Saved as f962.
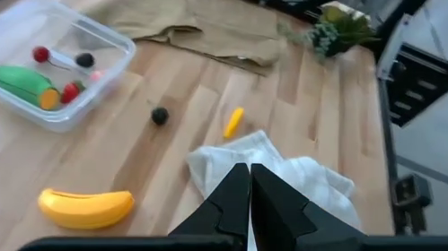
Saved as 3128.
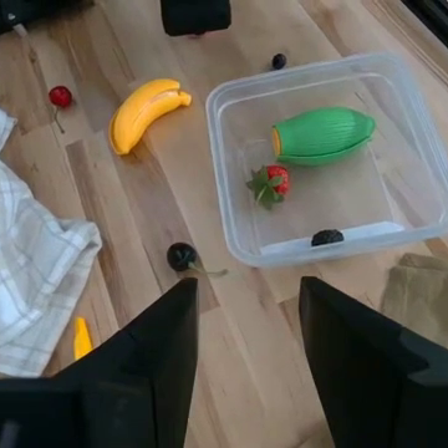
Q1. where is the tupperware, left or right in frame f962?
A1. left

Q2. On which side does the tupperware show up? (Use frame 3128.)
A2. right

